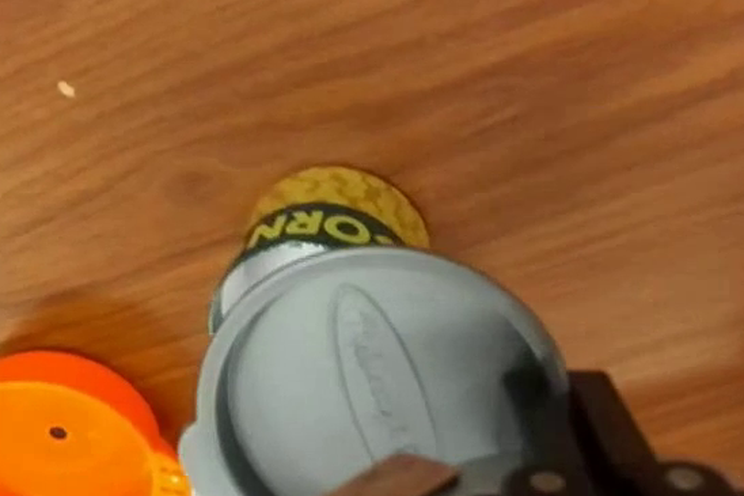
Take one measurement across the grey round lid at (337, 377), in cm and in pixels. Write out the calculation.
True span: about 6.5 cm
Endpoints: (196, 420), (535, 318)
Apparent span = sqrt((535 - 196)^2 + (420 - 318)^2) = 354 px
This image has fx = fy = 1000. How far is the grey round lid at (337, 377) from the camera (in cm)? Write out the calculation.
Distance = focal length * true span / apparent span = 1000 * 6.5 / 354 = 18.4 cm
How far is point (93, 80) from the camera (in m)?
0.322
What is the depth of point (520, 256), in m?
0.335
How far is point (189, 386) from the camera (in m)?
0.384
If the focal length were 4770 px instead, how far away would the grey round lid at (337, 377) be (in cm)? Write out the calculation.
Distance = focal length * true span / apparent span = 4770 * 6.5 / 354 = 87.6 cm
